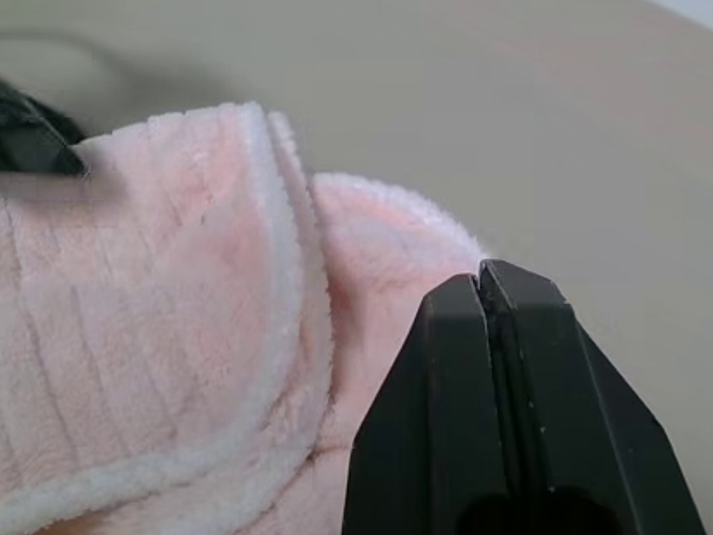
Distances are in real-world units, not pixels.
dist point x=636, y=473 to point x=342, y=245?
Answer: around 126 mm
Does point x=636, y=473 or point x=321, y=370 sit farther from the camera?
Answer: point x=321, y=370
depth from camera for point x=247, y=311
Answer: around 164 mm
Taking point x=316, y=333 as the closer one, how much farther is point x=126, y=163?
Answer: around 51 mm
which is nearer, point x=342, y=245 or point x=220, y=154
Answer: point x=342, y=245
I want to know how far point x=220, y=154 is from point x=321, y=370.
Answer: around 87 mm
Now find how far point x=247, y=311 is from point x=316, y=333.
Answer: around 17 mm
